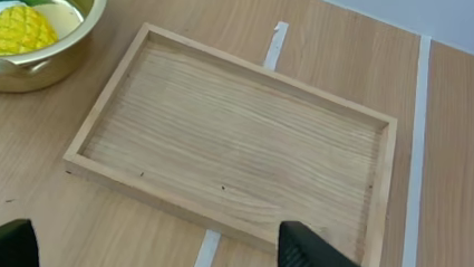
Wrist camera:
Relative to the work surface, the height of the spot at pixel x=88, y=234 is 0 in.
